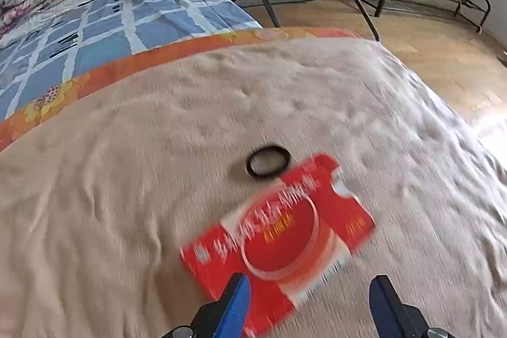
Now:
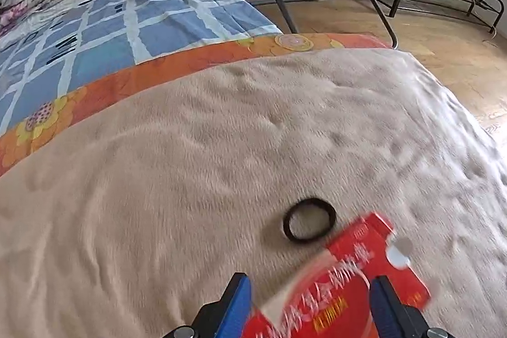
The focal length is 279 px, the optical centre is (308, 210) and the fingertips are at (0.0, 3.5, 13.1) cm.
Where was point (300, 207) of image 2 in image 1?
[261, 152]
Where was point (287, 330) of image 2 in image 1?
[241, 239]
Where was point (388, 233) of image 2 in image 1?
[333, 168]
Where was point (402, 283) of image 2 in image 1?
[344, 208]
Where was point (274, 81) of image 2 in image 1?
[249, 63]
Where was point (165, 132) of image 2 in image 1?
[156, 102]
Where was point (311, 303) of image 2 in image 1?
[262, 217]
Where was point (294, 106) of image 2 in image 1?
[264, 81]
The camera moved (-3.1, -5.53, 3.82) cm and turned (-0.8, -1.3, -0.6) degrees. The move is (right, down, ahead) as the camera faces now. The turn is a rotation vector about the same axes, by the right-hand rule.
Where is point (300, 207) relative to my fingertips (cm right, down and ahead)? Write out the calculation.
In image 1: (261, 152)
Lens distortion: small
With the camera's turn undone = (261, 152) rotated by (0.8, 1.3, 0.6) degrees = (268, 148)
Shift in y = 148 - 207 = -59 px
Pixels from centre = 148 - 210 = -62 px
Depth = (focal length × move down - pixels from centre × move ahead) / shift = (279 × (-5.53) - (-62) × 3.82) / (-59) = (-1542.87 - (-236.84)) / (-59) = -1306.03 / (-59) = 22.1 cm
Right of the camera = (x - centre x) × depth / focal length = (300 - 308) × 22.1 / 279 = -0.6 cm
Down from the camera = (y - centre y) × depth / focal length = (207 - 210) × 22.1 / 279 = -0.2 cm
From the fingertips = (right, down, depth) - fingertips = (-0.6, -0.2, 22.1) - (0.0, 3.5, 13.1) = (-0.6, -3.7, 9.0) cm
If I closed now, would that point be between the fingertips? no
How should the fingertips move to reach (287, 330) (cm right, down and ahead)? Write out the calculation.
In image 1: (241, 239)
Lens distortion: too large to triangulate
Estimated depth ≈ 15.5 cm
Right of the camera ≈ -1.3 cm
Down from the camera ≈ 7.2 cm
From the fingertips = (right, down, depth) - fingertips = (-1.3, 7.2, 15.5) - (0.0, 3.5, 13.1) = (-1.3, 3.7, 2.4) cm
If I closed now, would that point be between the fingertips? no
